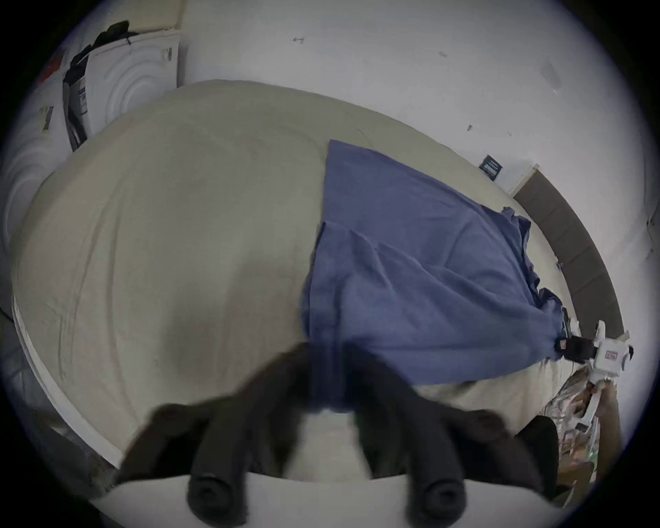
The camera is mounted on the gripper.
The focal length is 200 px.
Which lies at a shorter distance from the camera: the surface at (220, 249) or the surface at (222, 369)?

The surface at (222, 369).

Camera distance of the surface at (348, 321)?

Around 13.7 cm.

Please determine whether the surface at (460, 131) is closer to the camera than the surface at (234, 170).

Nope.

Find the distance between the surface at (257, 407) and the camera.

Around 5.3 cm.

How far from the camera would you say the surface at (168, 210) is?

Around 14.3 cm.

Compute the norm of the vector from the surface at (348, 321) to the surface at (222, 369).

Around 9.4 cm.

